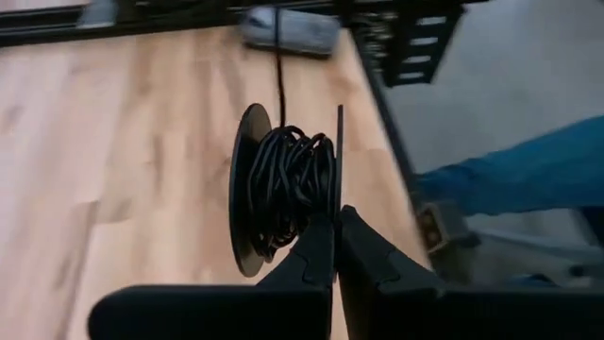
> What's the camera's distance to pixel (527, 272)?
39.9 inches
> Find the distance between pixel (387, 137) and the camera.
16.1 inches
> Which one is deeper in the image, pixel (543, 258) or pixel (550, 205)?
pixel (543, 258)
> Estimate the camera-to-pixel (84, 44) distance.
20.0 inches
